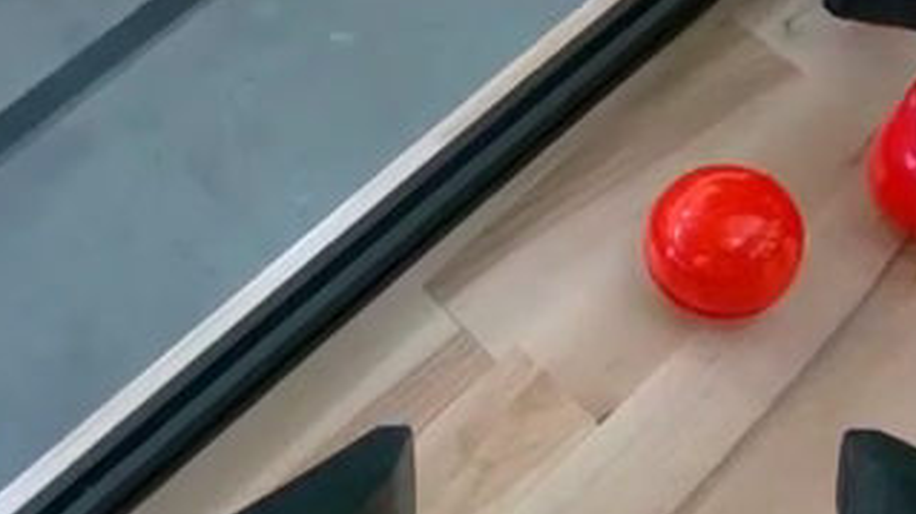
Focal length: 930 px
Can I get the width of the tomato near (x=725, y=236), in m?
0.05 m
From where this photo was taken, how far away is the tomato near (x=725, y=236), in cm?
31 cm
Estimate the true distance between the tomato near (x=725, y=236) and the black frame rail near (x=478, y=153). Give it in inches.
4 in
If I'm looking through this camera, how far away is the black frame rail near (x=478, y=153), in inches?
14 in
